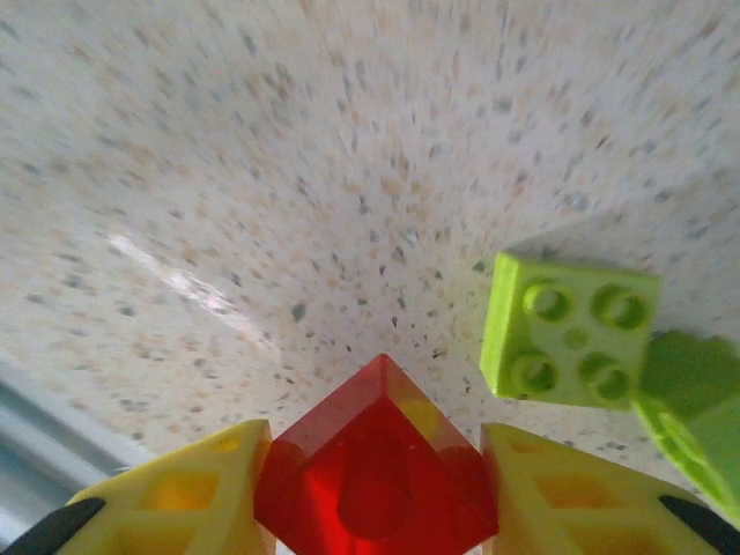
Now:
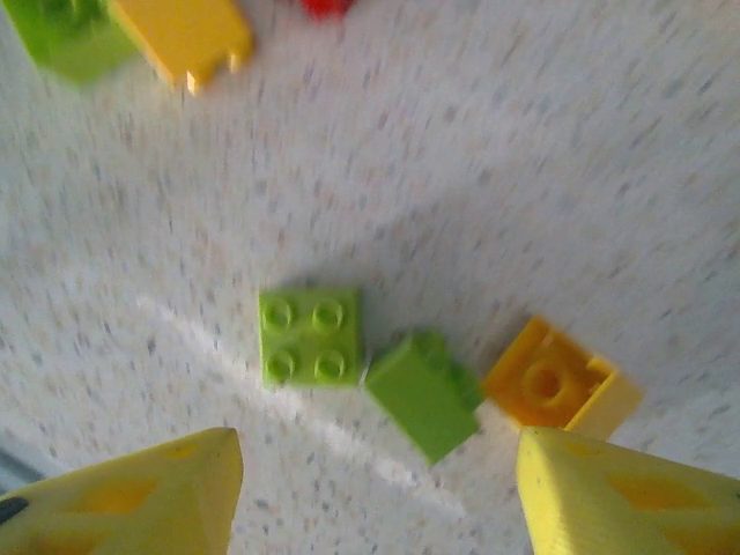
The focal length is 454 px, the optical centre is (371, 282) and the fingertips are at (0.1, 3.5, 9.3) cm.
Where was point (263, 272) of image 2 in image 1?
[483, 225]
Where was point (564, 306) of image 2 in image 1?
out of view
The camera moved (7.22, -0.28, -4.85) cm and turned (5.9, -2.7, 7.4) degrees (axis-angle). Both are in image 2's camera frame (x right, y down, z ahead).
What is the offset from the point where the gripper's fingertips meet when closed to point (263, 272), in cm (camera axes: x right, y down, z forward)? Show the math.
In image 1: (483, 225)
Lens distortion: small
With the camera's turn undone = (483, 225) rotated by (-5.9, 2.7, -7.4) degrees = (499, 256)
Disparity in x = 499 - 263 = 236 px
Pixels from centre = 499 - 371 = 128 px
Depth = (focal length * move right - pixels from centre * move ahead) / disparity = (454 * 7.22 - 128 * (-4.85)) / 236 = (3277.88 - (-620.8)) / 236 = 3898.68 / 236 = 16.5 cm
Right of the camera = (x - centre x) * depth / focal length = (263 - 371) * 16.5 / 454 = -3.9 cm
Down from the camera = (y - centre y) * depth / focal length = (272 - 282) * 16.5 / 454 = -0.4 cm
From the fingertips = (right, down, depth) - fingertips = (-3.9, -0.4, 16.5) - (0.1, 3.5, 9.3) = (-4.0, -3.9, 7.2) cm
Between the fingers? no
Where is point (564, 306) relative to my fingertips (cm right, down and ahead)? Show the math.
In image 1: out of view, so can't triangulate
Estimated depth ≈ 15.4 cm
Right of the camera = (x - centre x) * depth / focal length = (564 - 371) * 15.4 / 454 = 6.5 cm
Down from the camera = (y - centre y) * depth / focal length = (306 - 282) * 15.4 / 454 = 0.8 cm
From the fingertips = (right, down, depth) - fingertips = (6.5, 0.8, 15.4) - (0.1, 3.5, 9.3) = (6.4, -2.7, 6.1) cm
Between the fingers? no
